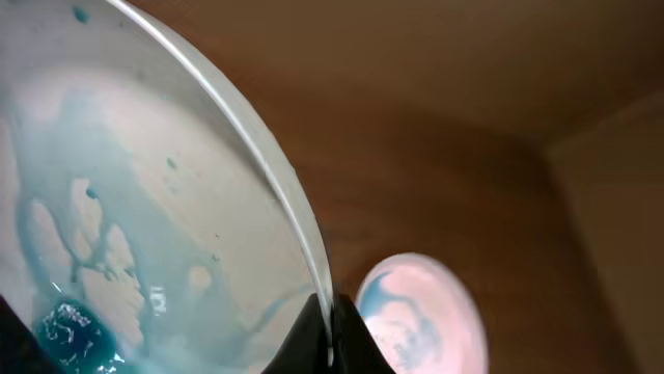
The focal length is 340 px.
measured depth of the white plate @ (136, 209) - 13 cm.
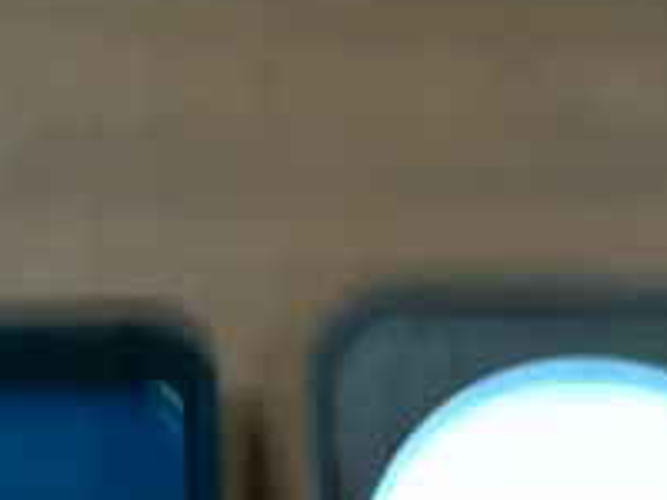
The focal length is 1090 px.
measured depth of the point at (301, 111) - 48 cm.
